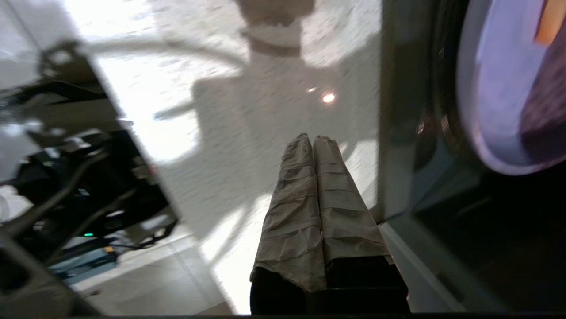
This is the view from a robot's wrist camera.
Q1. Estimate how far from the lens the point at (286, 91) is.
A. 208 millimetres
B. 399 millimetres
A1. A. 208 millimetres

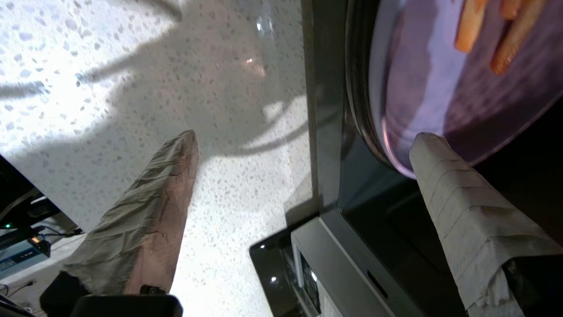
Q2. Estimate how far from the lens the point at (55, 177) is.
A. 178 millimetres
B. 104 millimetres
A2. A. 178 millimetres

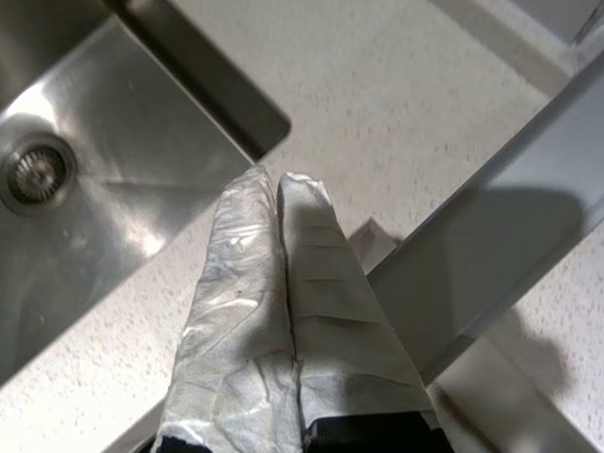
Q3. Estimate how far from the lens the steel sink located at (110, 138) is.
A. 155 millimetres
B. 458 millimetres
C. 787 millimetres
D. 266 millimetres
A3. C. 787 millimetres

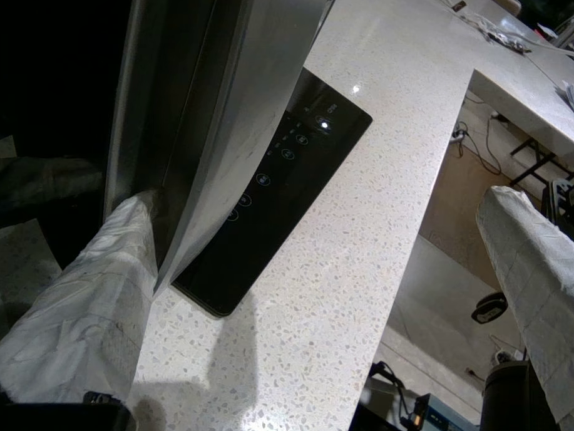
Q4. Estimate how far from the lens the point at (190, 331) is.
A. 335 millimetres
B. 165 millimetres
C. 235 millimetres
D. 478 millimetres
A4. C. 235 millimetres

